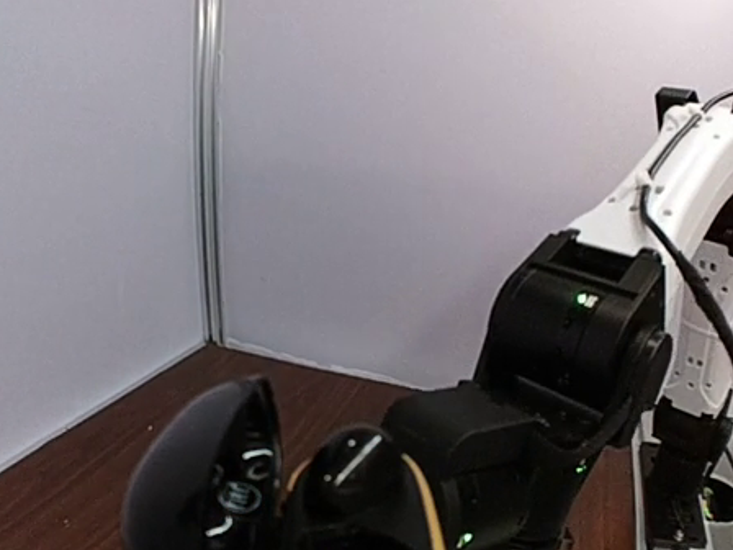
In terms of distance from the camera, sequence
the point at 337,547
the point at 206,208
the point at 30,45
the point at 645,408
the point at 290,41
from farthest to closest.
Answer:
the point at 206,208
the point at 290,41
the point at 30,45
the point at 645,408
the point at 337,547

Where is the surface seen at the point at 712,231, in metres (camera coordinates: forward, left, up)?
(0.378, -0.275, 0.036)

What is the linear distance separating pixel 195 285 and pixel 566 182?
24.93 inches

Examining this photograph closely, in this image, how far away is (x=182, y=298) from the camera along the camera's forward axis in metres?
0.91

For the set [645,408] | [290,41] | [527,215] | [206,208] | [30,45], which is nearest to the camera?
[645,408]

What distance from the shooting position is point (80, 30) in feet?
2.02

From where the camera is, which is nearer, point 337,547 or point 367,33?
point 337,547

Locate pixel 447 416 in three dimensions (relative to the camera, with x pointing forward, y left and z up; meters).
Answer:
(0.196, -0.030, -0.052)

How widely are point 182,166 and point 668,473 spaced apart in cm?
83.1

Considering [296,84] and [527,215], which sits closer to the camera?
[527,215]

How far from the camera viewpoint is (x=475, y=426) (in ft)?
0.62

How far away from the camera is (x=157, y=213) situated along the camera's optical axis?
2.702 ft

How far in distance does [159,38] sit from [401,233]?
1.593 feet

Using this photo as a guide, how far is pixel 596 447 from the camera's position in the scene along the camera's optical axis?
0.693ft

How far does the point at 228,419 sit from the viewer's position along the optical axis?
0.08 meters

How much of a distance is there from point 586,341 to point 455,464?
0.08 meters

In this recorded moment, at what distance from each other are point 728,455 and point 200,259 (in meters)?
0.89

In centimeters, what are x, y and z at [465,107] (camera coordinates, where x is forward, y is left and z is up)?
(74.2, -13.9, 23.6)

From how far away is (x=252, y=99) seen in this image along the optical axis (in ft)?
2.82

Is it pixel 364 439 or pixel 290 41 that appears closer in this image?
pixel 364 439

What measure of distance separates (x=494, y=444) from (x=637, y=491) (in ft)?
1.63

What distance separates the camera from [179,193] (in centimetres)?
86.8

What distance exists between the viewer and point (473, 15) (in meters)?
0.70
